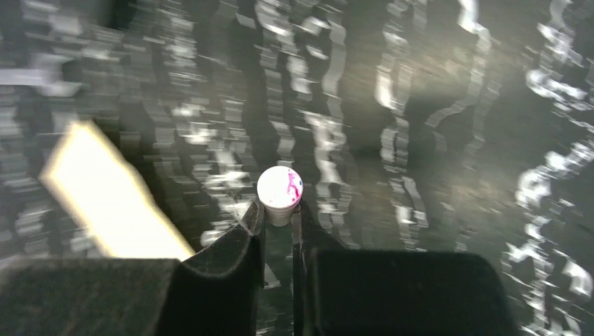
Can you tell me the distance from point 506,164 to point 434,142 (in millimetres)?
52

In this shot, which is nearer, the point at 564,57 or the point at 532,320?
the point at 564,57

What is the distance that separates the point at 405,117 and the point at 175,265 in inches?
8.85

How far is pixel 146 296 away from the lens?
0.03 meters

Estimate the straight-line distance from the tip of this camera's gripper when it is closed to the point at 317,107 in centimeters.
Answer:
13.0

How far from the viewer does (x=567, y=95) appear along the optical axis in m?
0.20

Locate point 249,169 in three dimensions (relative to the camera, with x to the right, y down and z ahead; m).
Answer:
(-0.046, -0.001, 0.290)

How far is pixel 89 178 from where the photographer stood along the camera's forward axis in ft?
1.20

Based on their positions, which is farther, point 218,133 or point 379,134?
point 218,133

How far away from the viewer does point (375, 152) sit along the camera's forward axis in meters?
0.25

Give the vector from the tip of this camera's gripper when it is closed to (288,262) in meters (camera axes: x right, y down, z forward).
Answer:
(-0.001, 0.073, 0.151)

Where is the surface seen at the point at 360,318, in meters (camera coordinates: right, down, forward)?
(0.006, 0.014, 0.029)

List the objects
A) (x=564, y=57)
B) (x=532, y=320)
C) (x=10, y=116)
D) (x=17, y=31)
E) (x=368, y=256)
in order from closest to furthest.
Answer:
(x=368, y=256), (x=564, y=57), (x=532, y=320), (x=17, y=31), (x=10, y=116)

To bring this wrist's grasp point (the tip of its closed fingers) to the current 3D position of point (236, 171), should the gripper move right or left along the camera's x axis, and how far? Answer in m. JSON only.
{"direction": "left", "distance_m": 0.051}

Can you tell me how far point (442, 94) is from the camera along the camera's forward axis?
0.22m

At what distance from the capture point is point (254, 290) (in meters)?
0.09

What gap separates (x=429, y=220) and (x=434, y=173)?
3.9 cm

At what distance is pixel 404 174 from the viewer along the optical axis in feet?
0.80

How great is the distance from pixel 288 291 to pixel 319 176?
0.13 m

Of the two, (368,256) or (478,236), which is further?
(478,236)

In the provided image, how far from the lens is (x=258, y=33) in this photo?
0.26 metres

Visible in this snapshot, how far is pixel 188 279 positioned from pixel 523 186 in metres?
0.25

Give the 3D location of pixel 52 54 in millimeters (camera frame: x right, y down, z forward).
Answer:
(-278, -132, 340)

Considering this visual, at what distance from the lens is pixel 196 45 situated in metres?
0.28

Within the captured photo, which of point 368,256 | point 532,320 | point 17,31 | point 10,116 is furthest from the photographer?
point 10,116

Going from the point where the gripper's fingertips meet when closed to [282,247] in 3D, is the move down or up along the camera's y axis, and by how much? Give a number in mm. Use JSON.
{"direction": "down", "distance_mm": 57}

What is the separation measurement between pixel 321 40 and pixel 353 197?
13.2 centimetres
